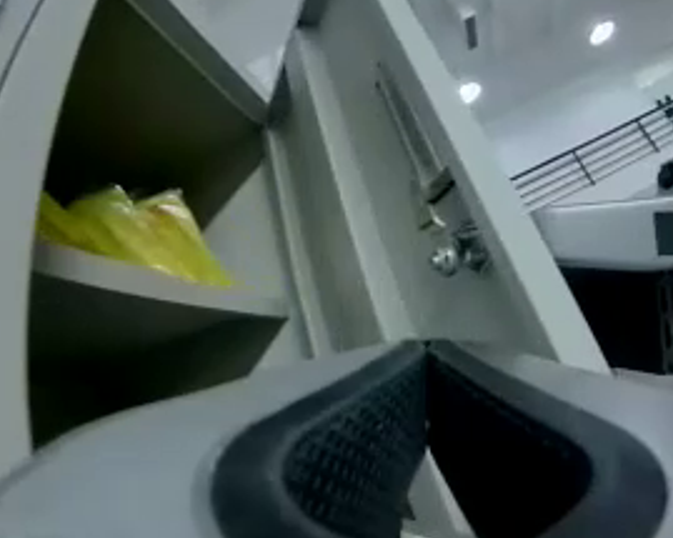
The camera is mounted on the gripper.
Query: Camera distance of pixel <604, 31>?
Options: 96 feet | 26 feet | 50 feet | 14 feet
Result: 14 feet
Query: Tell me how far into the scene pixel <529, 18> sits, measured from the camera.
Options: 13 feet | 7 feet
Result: 13 feet
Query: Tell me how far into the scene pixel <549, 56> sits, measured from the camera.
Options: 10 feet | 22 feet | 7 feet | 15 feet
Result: 15 feet
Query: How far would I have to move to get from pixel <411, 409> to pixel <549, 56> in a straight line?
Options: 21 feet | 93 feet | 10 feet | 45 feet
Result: 21 feet
